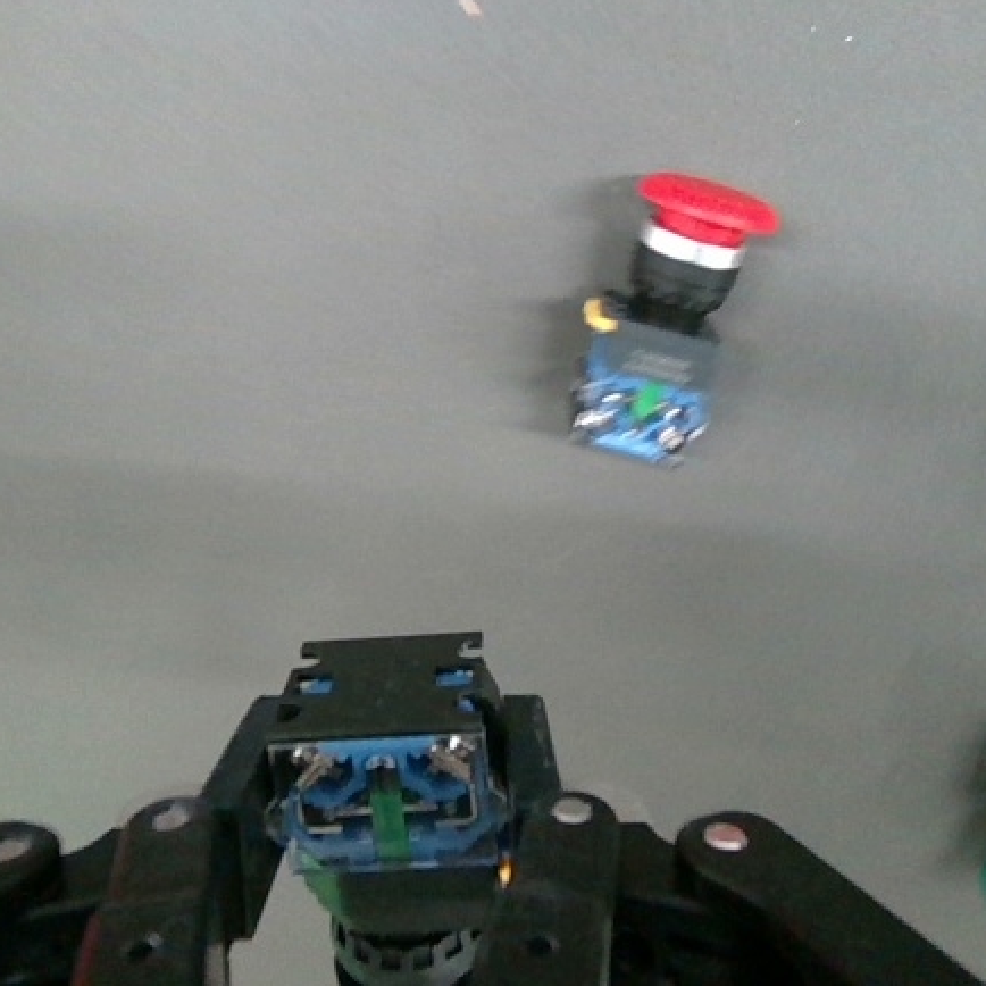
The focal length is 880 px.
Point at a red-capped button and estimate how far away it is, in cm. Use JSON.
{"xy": [707, 212], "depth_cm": 22.3}
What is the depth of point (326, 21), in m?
0.241
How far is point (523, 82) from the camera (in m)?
0.244
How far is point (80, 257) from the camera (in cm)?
27.2
